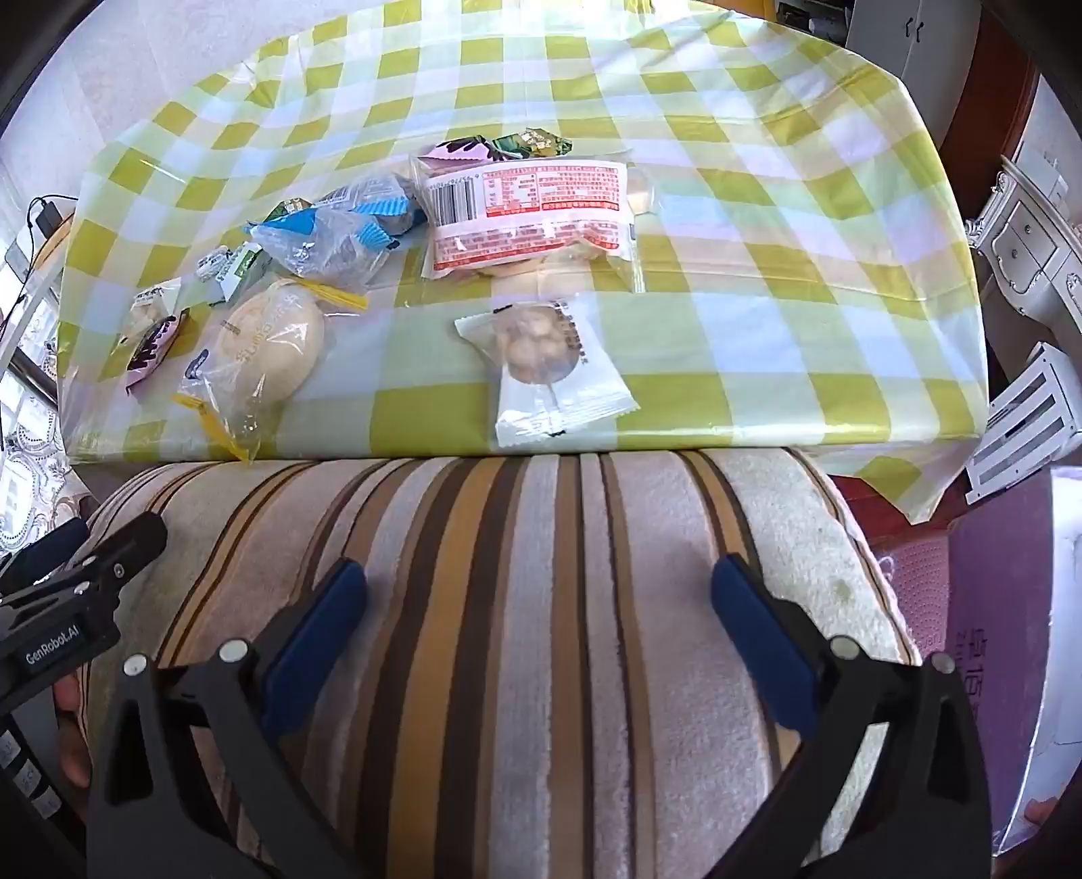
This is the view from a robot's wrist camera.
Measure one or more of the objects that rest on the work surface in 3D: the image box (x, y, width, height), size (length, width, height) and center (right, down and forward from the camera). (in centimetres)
white snack packet: [455, 299, 184, 148], [8.0, 6.1, 2.1], [-0.1, -4.0, 18.8] cm

